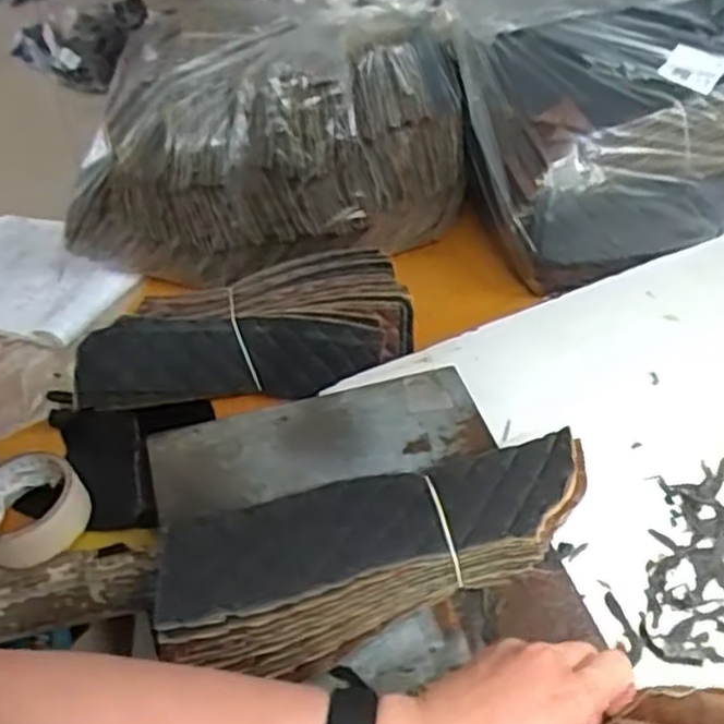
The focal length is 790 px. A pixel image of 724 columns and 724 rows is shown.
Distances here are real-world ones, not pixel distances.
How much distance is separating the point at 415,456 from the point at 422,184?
0.317 m

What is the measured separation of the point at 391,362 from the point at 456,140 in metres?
0.244

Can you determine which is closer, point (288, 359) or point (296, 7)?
point (288, 359)

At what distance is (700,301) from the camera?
68.5 centimetres

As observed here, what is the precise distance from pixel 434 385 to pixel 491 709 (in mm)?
312

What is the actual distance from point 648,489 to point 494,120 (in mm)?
376

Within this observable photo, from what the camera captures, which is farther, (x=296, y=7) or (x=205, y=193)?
(x=296, y=7)

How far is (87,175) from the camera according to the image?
77.3 centimetres

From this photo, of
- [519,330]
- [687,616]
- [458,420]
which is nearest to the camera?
[687,616]

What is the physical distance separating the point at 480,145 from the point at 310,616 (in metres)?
0.486

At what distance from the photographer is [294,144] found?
0.710m

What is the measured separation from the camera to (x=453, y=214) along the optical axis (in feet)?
2.708

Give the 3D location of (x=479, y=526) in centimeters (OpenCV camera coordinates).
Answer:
(7.1, 10.0, 47.8)

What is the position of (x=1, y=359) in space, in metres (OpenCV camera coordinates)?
(-0.369, -0.003, 0.819)

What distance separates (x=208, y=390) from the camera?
706mm

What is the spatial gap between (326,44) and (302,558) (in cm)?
50.6

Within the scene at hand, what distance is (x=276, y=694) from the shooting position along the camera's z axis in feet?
1.202

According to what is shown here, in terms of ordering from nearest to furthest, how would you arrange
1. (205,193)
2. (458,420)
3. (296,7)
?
(458,420), (205,193), (296,7)

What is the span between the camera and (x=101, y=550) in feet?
2.075

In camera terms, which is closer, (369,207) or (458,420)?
(458,420)

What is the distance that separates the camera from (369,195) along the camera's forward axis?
2.495ft

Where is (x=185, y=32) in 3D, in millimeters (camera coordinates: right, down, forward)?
(-182, -342, 820)

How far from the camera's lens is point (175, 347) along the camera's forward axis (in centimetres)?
68.2
